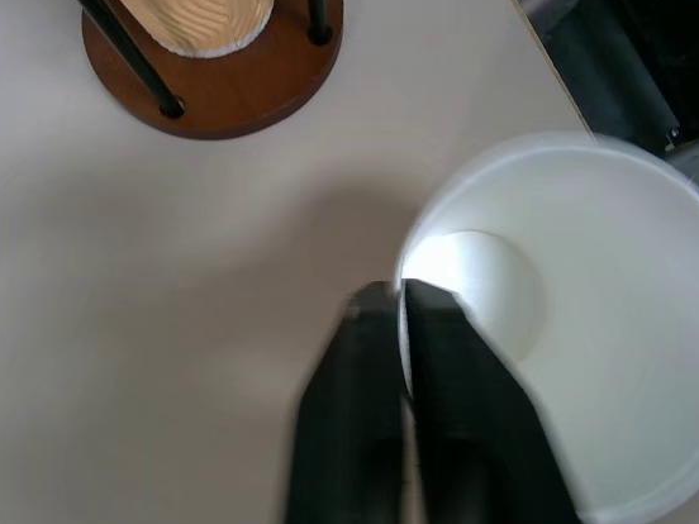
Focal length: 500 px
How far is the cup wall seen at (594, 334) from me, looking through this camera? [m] The cup wall seen at (594, 334) sits about 0.135 m away.
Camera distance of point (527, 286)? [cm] About 15.6 cm.
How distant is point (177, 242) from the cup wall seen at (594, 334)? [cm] ~13.8 cm
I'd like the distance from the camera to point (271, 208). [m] The depth is 0.183 m.
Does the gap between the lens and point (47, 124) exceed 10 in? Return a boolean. false
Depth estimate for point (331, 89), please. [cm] 19.2 cm.
